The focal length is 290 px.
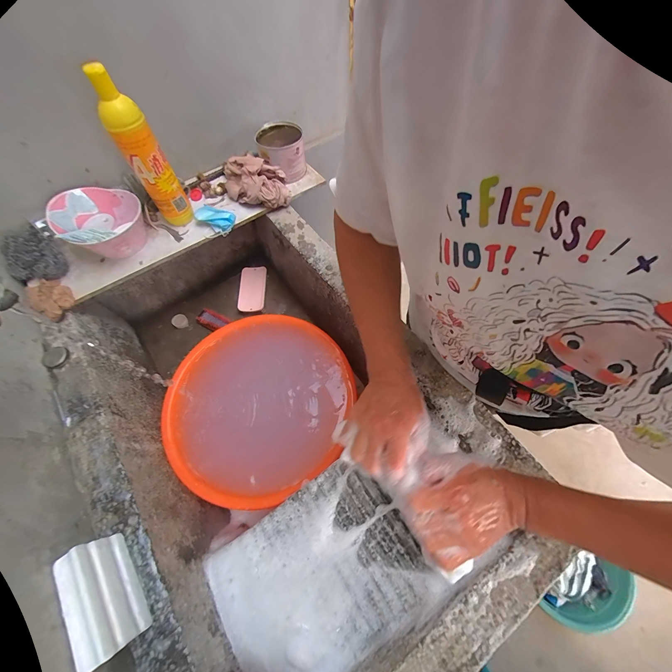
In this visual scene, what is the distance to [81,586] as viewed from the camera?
280 millimetres

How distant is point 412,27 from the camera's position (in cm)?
14.9

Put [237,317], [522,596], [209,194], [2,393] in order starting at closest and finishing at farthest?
[522,596]
[2,393]
[209,194]
[237,317]

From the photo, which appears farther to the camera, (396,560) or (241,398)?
(241,398)

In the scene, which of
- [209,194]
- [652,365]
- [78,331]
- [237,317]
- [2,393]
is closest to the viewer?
[652,365]

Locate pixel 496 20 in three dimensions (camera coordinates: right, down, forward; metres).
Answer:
(0.071, -0.138, 0.125)

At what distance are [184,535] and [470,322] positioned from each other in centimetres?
47.7

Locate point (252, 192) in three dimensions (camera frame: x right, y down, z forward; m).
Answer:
(-0.164, -0.281, 0.560)

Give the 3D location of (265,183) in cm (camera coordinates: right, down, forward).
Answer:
(-13.9, -30.0, 56.0)

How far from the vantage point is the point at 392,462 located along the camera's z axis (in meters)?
0.318

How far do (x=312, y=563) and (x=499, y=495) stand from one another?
0.263 metres

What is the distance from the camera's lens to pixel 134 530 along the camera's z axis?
35.6 centimetres

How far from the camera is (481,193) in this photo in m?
0.169

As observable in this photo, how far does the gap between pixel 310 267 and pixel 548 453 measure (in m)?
1.219

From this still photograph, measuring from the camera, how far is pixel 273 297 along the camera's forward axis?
2.497 ft

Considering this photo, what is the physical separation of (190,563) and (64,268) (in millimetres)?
529

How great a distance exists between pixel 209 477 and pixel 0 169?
1.944 feet

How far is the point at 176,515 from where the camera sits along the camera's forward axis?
0.426 meters

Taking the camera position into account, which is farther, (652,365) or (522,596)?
(522,596)

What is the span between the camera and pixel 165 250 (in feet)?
1.789

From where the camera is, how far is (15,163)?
0.475 meters

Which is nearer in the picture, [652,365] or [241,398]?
[652,365]
